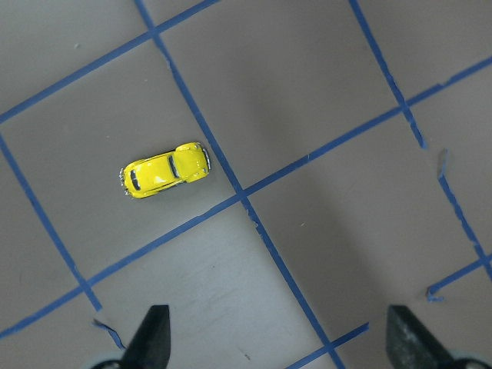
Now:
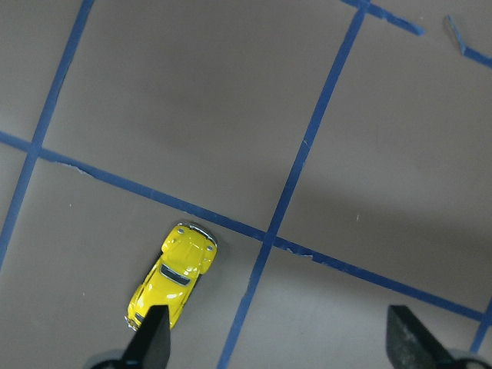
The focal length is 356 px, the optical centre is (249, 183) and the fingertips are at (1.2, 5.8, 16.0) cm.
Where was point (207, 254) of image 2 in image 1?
[200, 172]
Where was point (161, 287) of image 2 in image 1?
[157, 169]
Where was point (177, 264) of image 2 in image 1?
[180, 163]
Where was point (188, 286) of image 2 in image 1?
[174, 181]
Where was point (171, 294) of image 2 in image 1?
[158, 177]
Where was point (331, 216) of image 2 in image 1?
[287, 210]
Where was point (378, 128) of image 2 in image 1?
[356, 182]
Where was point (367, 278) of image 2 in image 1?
[278, 264]
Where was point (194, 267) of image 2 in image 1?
[187, 173]
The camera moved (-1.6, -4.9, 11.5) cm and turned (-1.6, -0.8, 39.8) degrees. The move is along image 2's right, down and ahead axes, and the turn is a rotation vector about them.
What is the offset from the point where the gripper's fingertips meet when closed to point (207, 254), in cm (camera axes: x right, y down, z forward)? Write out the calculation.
Same point in image 1: (200, 172)
Lens distortion: small
With the camera's turn undone = (200, 172) rotated by (1.6, 0.8, -39.8) degrees = (206, 195)
Parallax in y = 195 - 254 = -59 px
Pixels from centre = 195 - 183 = 12 px
Depth = (focal length * move down - pixels from centre * move ahead) / parallax = (356 * (-4.9) - 12 * 11.5) / (-59) = (-1744.4 - 138) / (-59) = -1882.4 / (-59) = 31.9 cm
Right of the camera = (x - centre x) * depth / focal length = (207 - 249) * 31.9 / 356 = -3.8 cm
Down from the camera = (y - centre y) * depth / focal length = (254 - 183) * 31.9 / 356 = 6.4 cm
From the fingertips = (right, down, depth) - fingertips = (-3.8, 6.4, 31.9) - (1.2, 5.8, 16.0) = (-5.0, 0.6, 15.9) cm
Would closing now pinch that exact spot? no
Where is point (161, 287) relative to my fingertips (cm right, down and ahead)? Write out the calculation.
Same point in image 1: (157, 169)
Lens distortion: small
With the camera's turn undone = (157, 169) rotated by (1.6, 0.8, -39.8) degrees = (171, 220)
Parallax in y = 220 - 287 = -67 px
Pixels from centre = 220 - 183 = 37 px
Depth = (focal length * move down - pixels from centre * move ahead) / parallax = (356 * (-4.9) - 37 * 11.5) / (-67) = (-1744.4 - 425.5) / (-67) = -2169.9 / (-67) = 32.4 cm
Right of the camera = (x - centre x) * depth / focal length = (161 - 249) * 32.4 / 356 = -8.0 cm
Down from the camera = (y - centre y) * depth / focal length = (287 - 183) * 32.4 / 356 = 9.5 cm
From the fingertips = (right, down, depth) - fingertips = (-8.0, 9.5, 32.4) - (1.2, 5.8, 16.0) = (-9.2, 3.7, 16.4) cm
Would closing now pinch that exact spot? no
